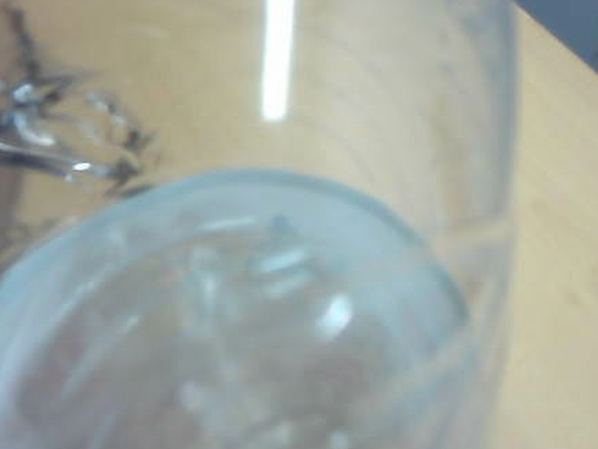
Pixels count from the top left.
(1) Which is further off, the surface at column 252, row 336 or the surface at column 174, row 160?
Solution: surface at column 174, row 160
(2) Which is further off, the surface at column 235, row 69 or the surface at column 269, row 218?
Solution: surface at column 235, row 69
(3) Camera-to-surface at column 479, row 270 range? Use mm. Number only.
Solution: 308
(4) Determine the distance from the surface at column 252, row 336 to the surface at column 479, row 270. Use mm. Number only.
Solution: 127
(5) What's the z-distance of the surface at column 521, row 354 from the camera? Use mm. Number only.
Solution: 286
